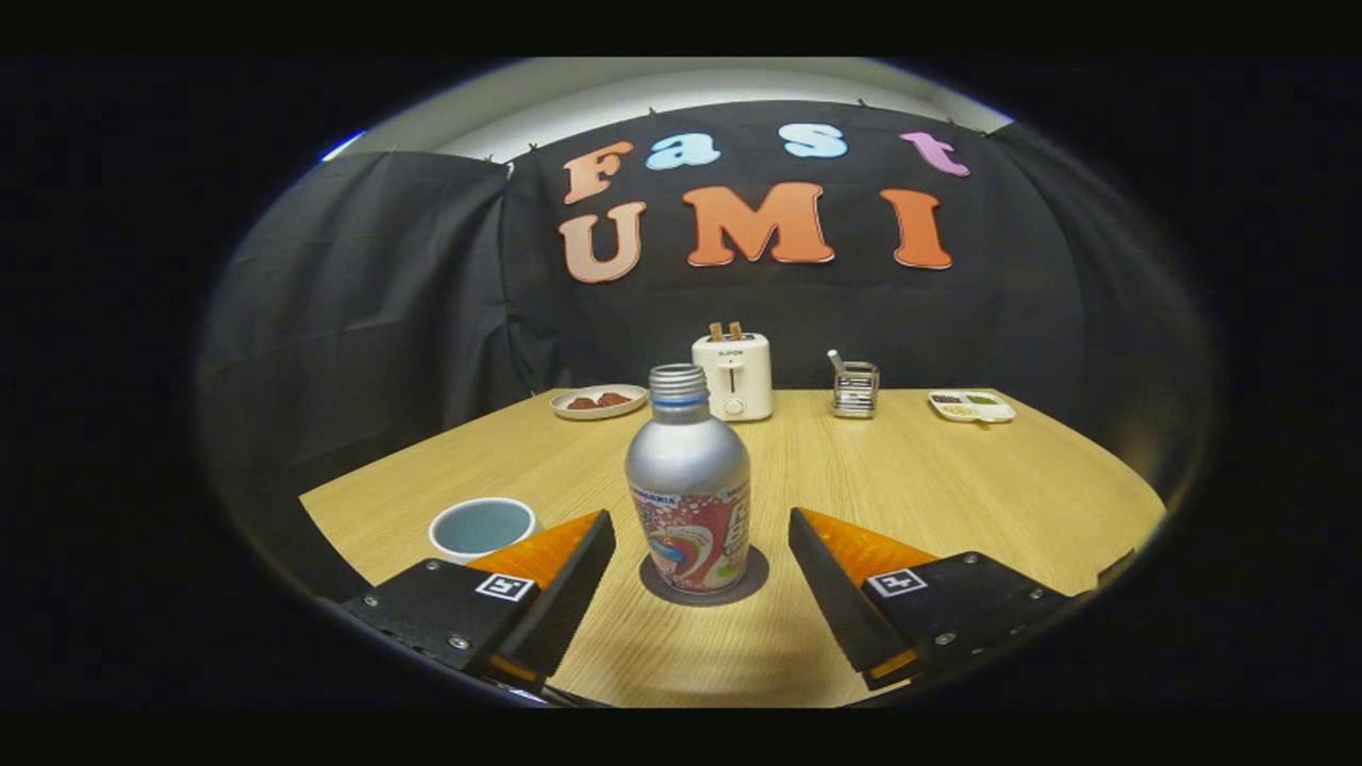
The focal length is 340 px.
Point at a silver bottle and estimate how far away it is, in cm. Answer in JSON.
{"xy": [688, 489], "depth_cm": 16.8}
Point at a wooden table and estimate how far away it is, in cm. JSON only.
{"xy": [935, 501], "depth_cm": 28.2}
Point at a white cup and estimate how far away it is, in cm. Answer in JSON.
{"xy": [481, 527], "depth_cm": 18.6}
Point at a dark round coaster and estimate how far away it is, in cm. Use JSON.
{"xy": [745, 588], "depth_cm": 21.6}
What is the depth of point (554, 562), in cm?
9.6
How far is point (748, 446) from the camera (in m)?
0.511
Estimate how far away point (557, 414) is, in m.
0.756
